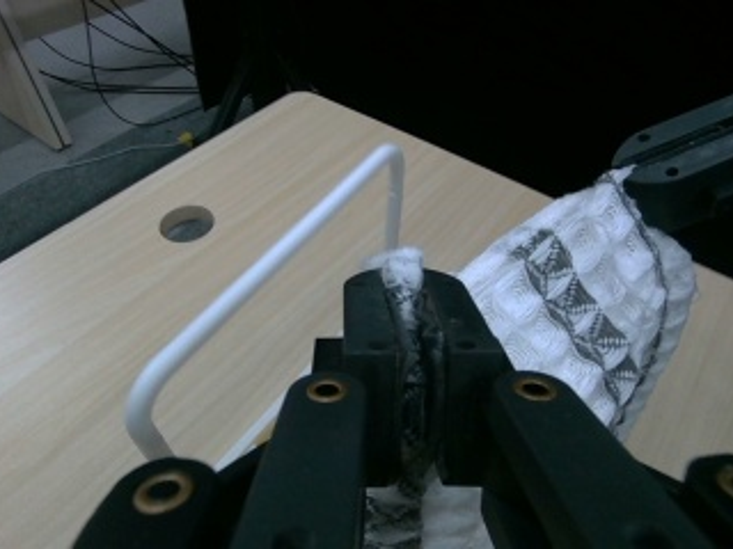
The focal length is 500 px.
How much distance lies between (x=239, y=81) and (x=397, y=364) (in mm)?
1440

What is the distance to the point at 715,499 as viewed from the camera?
52mm

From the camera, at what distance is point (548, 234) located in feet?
0.428

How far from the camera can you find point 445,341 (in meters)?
0.079

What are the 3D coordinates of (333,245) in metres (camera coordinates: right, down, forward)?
(-0.030, -0.025, 0.441)

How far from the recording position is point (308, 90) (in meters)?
1.415

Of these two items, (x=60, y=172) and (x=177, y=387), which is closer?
(x=177, y=387)

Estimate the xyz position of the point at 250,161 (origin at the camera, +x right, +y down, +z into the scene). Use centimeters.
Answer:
(-12.1, -11.8, 51.5)

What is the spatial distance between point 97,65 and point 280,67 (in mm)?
936

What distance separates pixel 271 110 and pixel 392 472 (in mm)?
559

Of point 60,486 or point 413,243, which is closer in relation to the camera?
point 60,486

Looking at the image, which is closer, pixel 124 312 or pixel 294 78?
pixel 124 312

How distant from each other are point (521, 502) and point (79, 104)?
6.541 ft

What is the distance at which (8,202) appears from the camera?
1361 millimetres

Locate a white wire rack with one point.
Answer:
[264, 275]

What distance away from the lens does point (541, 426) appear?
0.061 m

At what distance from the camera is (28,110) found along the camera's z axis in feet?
4.786

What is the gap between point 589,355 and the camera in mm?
109
